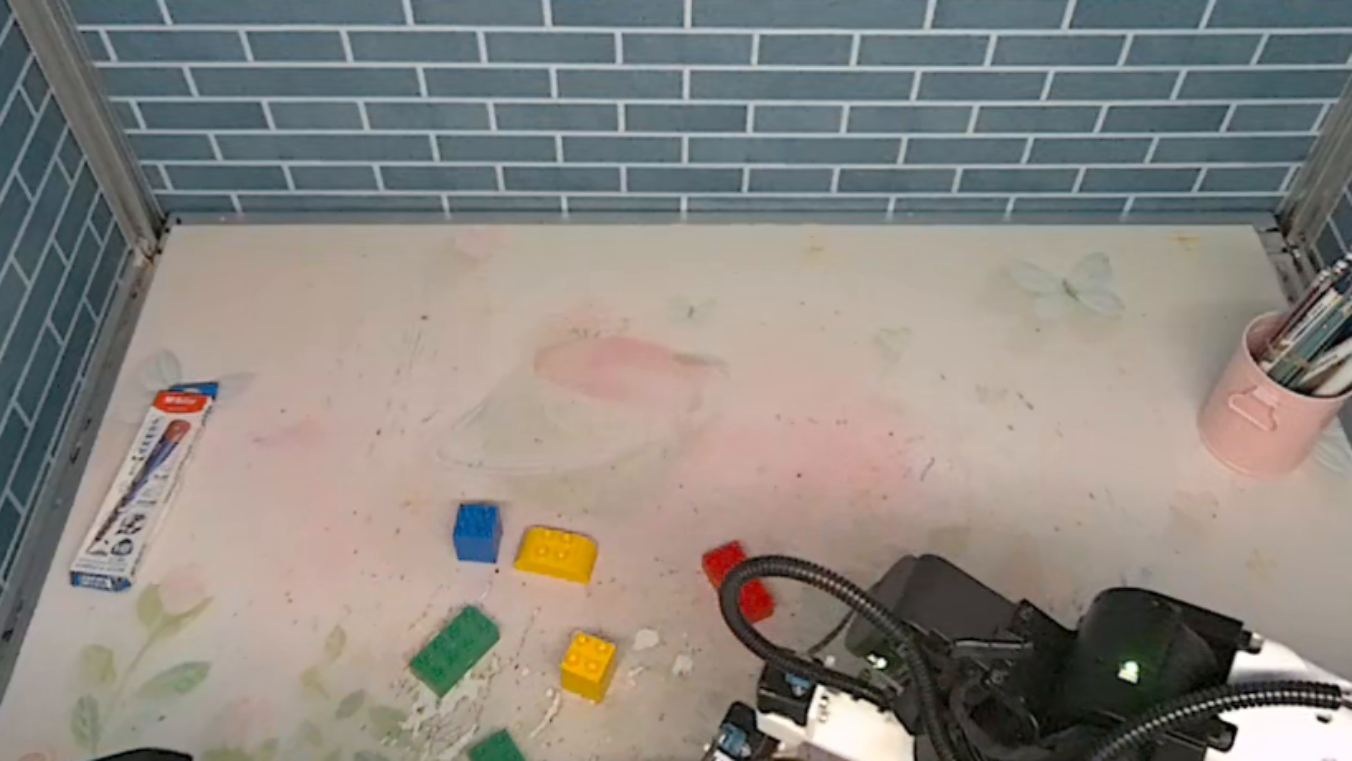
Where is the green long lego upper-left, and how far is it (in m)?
(453, 651), 0.928 m
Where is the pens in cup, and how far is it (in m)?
(1318, 347), 0.987 m
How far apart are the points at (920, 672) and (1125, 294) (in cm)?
72.2
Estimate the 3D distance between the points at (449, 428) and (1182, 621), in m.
0.690
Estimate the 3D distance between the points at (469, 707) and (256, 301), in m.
0.479
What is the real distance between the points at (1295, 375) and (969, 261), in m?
0.324
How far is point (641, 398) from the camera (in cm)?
109.9
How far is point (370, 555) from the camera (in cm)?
99.4
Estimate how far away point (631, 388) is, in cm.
110.8
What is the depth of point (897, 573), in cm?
60.9
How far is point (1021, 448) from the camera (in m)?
1.073
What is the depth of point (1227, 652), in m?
0.514
